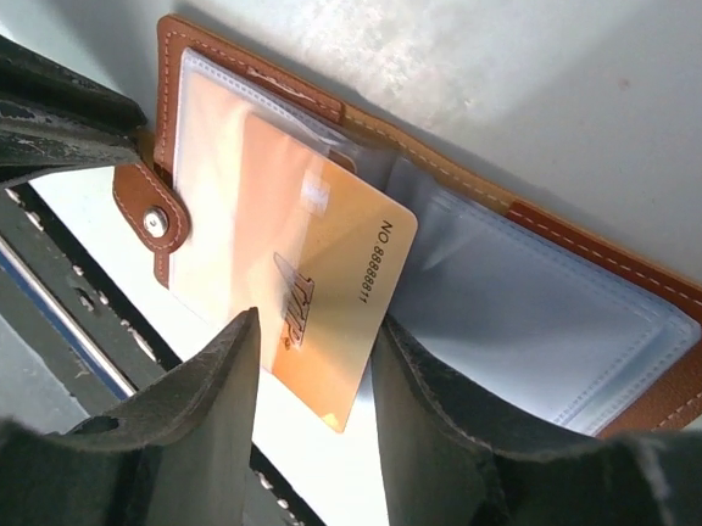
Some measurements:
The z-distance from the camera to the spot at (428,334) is 14 cm.
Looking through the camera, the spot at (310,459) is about 22 cm away.
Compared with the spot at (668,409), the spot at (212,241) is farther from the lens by 4 cm.
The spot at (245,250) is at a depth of 15 cm.
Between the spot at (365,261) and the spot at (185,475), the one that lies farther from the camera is the spot at (365,261).
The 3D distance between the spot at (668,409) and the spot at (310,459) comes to 14 cm.
